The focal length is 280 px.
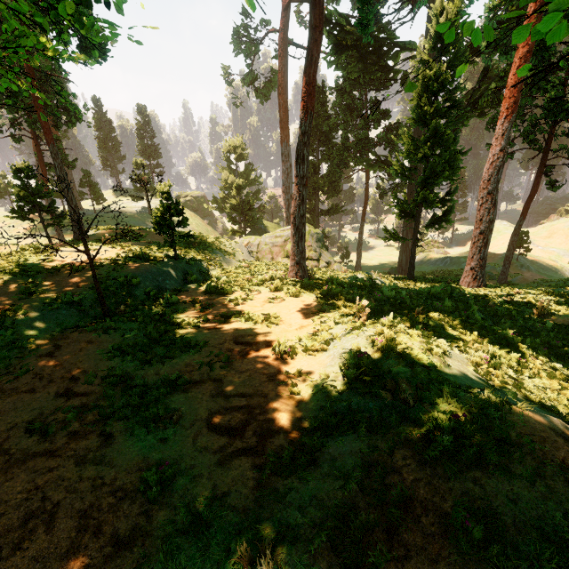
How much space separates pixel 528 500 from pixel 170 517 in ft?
13.0

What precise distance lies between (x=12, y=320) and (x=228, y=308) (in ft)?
19.8

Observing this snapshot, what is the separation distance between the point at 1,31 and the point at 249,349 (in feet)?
114

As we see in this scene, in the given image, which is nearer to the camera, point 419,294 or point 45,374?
point 45,374

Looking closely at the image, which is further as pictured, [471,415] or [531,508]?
[471,415]

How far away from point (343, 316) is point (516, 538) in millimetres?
6263

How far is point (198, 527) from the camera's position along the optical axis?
3.30 metres

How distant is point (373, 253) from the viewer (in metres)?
64.5

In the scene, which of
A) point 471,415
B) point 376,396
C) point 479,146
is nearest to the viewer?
point 471,415

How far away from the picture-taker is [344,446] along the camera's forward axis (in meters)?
4.01

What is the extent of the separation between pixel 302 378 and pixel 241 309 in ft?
15.7

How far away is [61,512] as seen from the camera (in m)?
3.48

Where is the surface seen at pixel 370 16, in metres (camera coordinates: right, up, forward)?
(3.10, 9.69, 10.29)

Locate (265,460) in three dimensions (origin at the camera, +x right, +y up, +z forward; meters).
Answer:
(-0.28, -2.63, 4.24)

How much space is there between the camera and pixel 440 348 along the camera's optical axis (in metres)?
5.88

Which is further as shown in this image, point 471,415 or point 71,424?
point 71,424

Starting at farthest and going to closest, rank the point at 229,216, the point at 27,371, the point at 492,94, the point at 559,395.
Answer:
the point at 229,216
the point at 492,94
the point at 27,371
the point at 559,395

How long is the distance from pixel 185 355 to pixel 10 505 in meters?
3.84

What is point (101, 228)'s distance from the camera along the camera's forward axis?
22.6m

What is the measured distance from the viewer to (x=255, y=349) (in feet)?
24.2

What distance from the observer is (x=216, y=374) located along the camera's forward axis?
20.9 ft

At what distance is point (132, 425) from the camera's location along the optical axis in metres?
4.81

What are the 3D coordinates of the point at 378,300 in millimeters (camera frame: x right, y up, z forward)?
(3583, -594, 10867)
